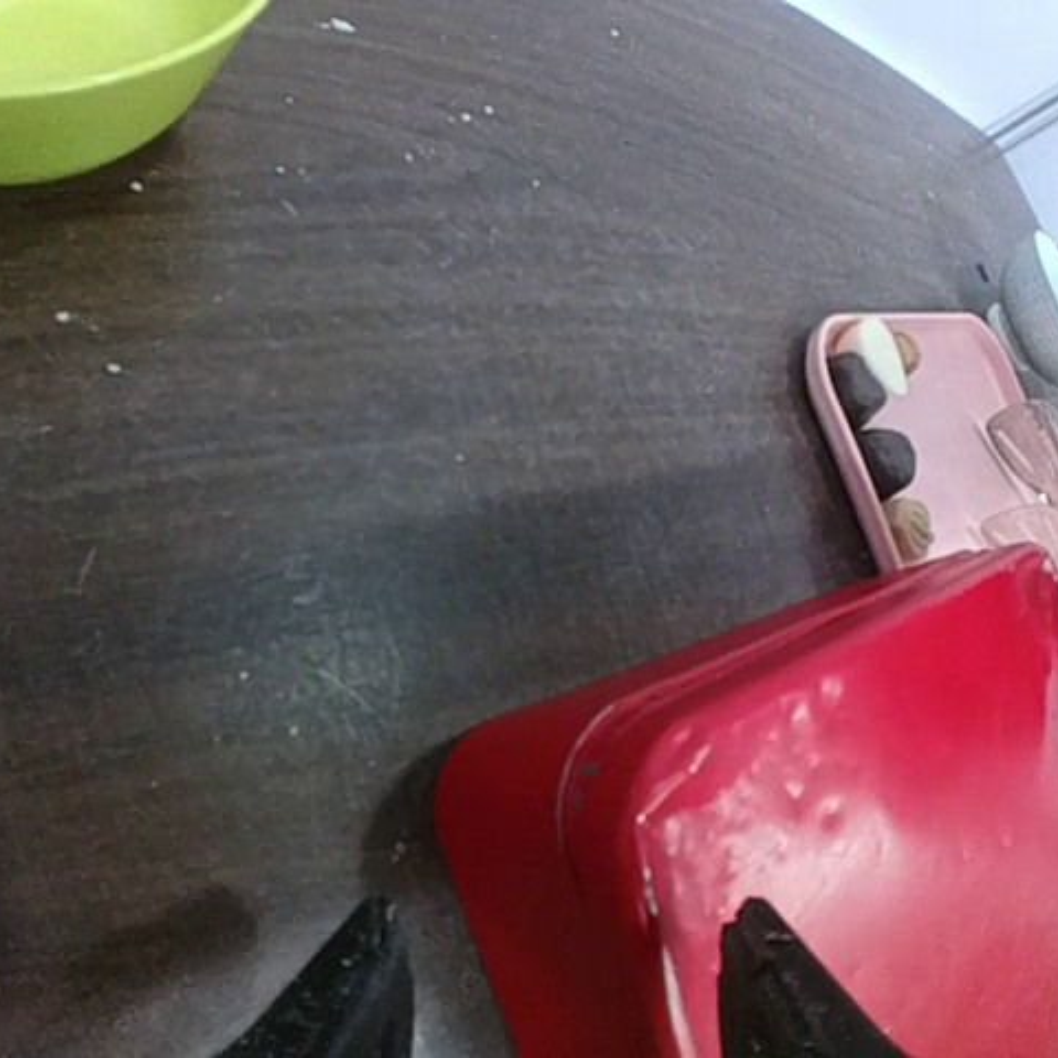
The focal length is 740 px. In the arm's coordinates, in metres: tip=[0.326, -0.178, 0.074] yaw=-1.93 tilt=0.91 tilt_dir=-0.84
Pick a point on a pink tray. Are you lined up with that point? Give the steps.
Pink tray: pixel (964, 384)
Going straight down, the gripper lands at: (407, 889)
Gap right in the image ≈ 0.286 m
Gap up in the image ≈ 0.227 m
Image right, in the arm's axes = (cos(yaw), sin(yaw)) = (cos(-1.93), sin(-1.93)) = (-0.352, -0.936)
Image up, in the arm's axes = (-sin(yaw), cos(yaw)) = (0.936, -0.352)
Move = gap right · image right + gap up · image up = 0.286 · (-0.352, -0.936) + 0.227 · (0.936, -0.352) = (0.112, -0.348) m
New position = tip + move = (0.326, -0.178) + (0.112, -0.348) = (0.438, -0.526) m
Distance to move = √(0.112² + (-0.348)²) = 0.366 m
Lined up (within 0.02 m)? 0.366 ≥ 0.02, so no
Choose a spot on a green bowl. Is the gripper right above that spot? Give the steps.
Green bowl: pixel (82, 65)
Going straight down, the gripper lands at: (407, 889)
Gap right in the image ≈ -0.119 m
Gap up in the image ≈ 0.182 m
Image right, in the arm's axes = (cos(yaw), sin(yaw)) = (cos(-1.93), sin(-1.93)) = (-0.352, -0.936)
Image up, in the arm's axes = (-sin(yaw), cos(yaw)) = (0.936, -0.352)
Move = gap right · image right + gap up · image up = -0.119 · (-0.352, -0.936) + 0.182 · (0.936, -0.352) = (0.212, 0.047) m
New position = tip + move = (0.326, -0.178) + (0.212, 0.047) = (0.538, -0.131) m
Distance to move = √(0.212² + 0.047²) = 0.217 m
Lined up (within 0.02 m)? 0.217 ≥ 0.02, so no
